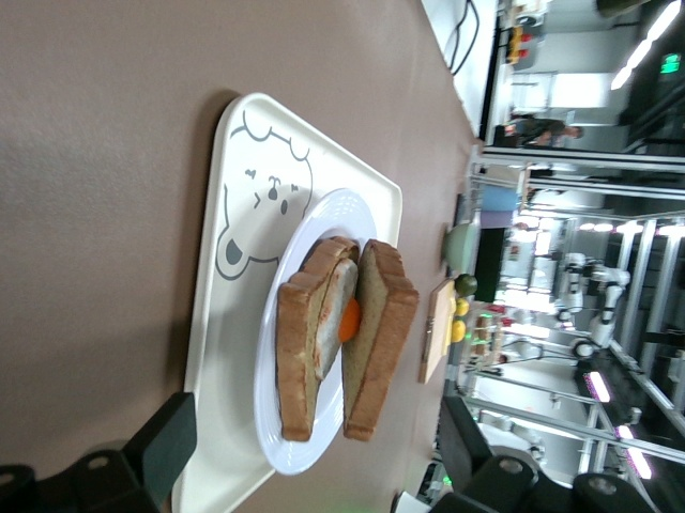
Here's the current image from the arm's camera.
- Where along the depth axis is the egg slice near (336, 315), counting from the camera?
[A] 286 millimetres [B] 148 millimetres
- A
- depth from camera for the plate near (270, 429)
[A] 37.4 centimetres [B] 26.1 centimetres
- B
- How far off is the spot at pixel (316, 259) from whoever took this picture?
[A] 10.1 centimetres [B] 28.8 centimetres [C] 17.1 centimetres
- B
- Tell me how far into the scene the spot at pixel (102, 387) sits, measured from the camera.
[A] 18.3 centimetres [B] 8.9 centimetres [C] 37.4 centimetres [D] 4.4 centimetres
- A
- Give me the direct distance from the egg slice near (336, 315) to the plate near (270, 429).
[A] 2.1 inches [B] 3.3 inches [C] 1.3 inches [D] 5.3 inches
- B
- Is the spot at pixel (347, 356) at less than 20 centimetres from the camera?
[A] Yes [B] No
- B
